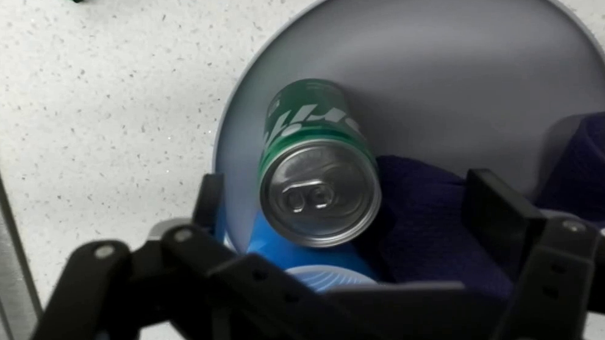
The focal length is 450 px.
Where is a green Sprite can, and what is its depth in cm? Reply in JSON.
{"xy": [320, 191], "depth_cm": 20.2}
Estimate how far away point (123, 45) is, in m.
0.283
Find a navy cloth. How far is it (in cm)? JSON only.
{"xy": [431, 251], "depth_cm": 25.2}
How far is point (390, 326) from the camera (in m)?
0.087
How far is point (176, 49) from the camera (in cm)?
28.3
